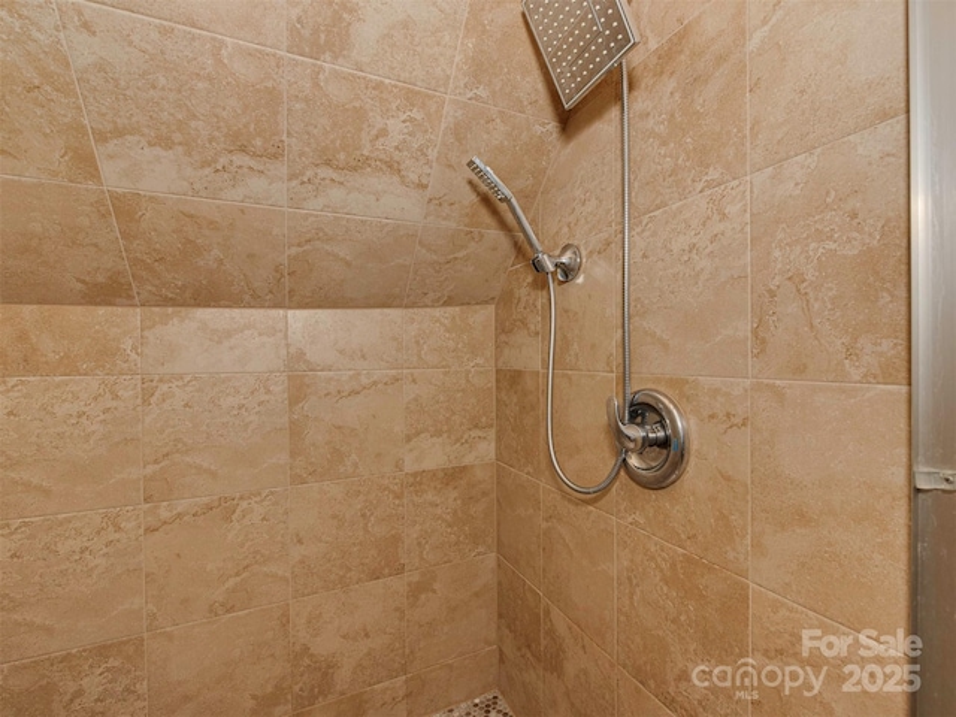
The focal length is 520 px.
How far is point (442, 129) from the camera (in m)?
0.959
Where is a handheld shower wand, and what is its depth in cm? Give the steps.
Position in the image: (538, 253)
Endpoints: (471, 159), (572, 278)
Span in the image = √((572 - 471)² + (278 - 159)²) = 156 px
Physical span ≈ 29.7 cm
Depth = focal length · physical span / span in the image = 520 · 29.7 / 156 = 99.0 cm
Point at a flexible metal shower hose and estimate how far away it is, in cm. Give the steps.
Position in the image: (625, 308)
Endpoints: (577, 490), (622, 60)
Span in the image = √((622 - 577)² + (490 - 60)²) = 432 px
Physical span ≈ 76.2 cm
Depth = focal length · physical span / span in the image = 520 · 76.2 / 432 = 91.7 cm
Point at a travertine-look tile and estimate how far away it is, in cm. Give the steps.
Position in the image: (835, 262)
Endpoints: (820, 378), (847, 139)
Span in the image = √((847 - 820)² + (378 - 139)²) = 241 px
Physical span ≈ 27.9 cm
Depth = focal length · physical span / span in the image = 520 · 27.9 / 241 = 60.2 cm
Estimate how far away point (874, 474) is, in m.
0.580
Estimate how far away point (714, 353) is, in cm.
73.4
